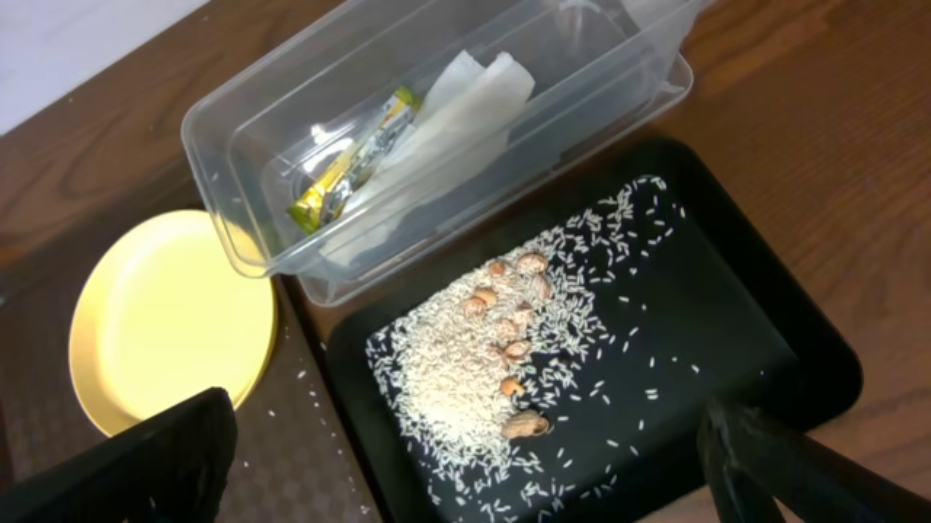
Prompt: If this image were split down the middle into two tiles, which tile would lack the part of the dark serving tray at x=732, y=320, left or right?
Response: left

Prompt: Is it false that the dark serving tray at x=732, y=320 sits left of the photo's centre?
Response: yes

